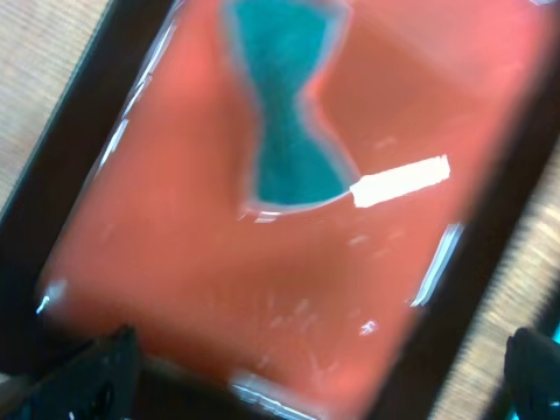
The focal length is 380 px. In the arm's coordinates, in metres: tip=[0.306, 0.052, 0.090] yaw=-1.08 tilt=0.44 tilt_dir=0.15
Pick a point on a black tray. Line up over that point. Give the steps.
Black tray: at (11, 338)
Where the gripper would land: (292, 270)
Offset right in the image ≈ -0.114 m
Offset up in the image ≈ -0.020 m
Image right, in the arm's axes = (cos(yaw), sin(yaw)) = (cos(-1.08), sin(-1.08)) = (0.471, -0.882)
Image up, in the arm's axes = (-sin(yaw), cos(yaw)) = (0.882, 0.471)
Move = offset right × image right + offset up × image up = -0.114 × (0.471, -0.882) + (-0.020) × (0.882, 0.471) = (-0.071, 0.091) m
Target = tip + move = (0.306, 0.052) + (-0.071, 0.091) = (0.235, 0.143) m
Distance to move = √((-0.071)² + 0.091²) = 0.115 m
Lined up before moving (within 0.02 m)? 0.115 ≥ 0.02, so no
